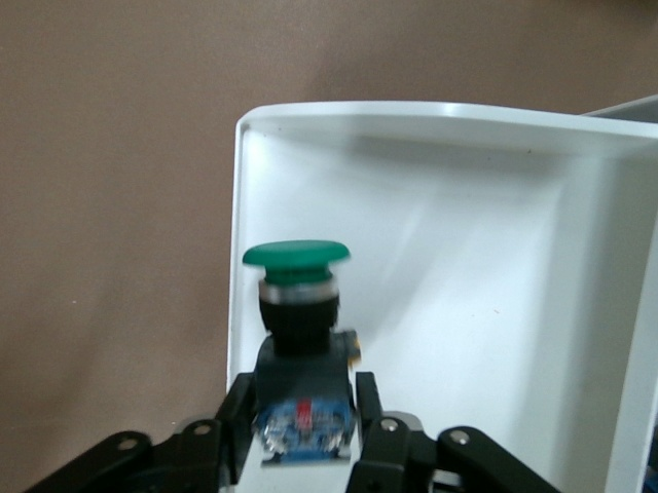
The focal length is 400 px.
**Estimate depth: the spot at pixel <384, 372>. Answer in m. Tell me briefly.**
The range from the camera to the spot at pixel <384, 372> is 0.215 meters.

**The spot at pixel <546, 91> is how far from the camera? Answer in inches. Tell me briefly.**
The distance from the camera to the spot at pixel <546, 91> is 10.7 inches.

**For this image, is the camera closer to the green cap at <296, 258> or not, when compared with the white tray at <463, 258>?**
yes

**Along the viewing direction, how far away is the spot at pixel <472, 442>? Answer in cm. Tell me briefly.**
In camera coordinates, the spot at pixel <472, 442> has a depth of 10.5 centimeters.

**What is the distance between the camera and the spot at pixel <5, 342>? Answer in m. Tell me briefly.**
In camera coordinates, the spot at pixel <5, 342> has a depth of 0.261 meters.

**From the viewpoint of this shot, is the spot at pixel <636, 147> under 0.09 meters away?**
no

